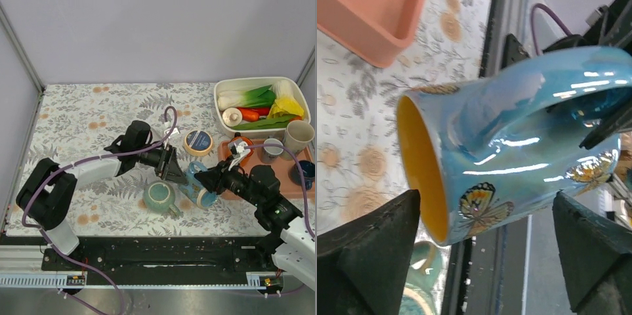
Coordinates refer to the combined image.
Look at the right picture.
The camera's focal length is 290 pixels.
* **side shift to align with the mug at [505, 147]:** right 1 cm
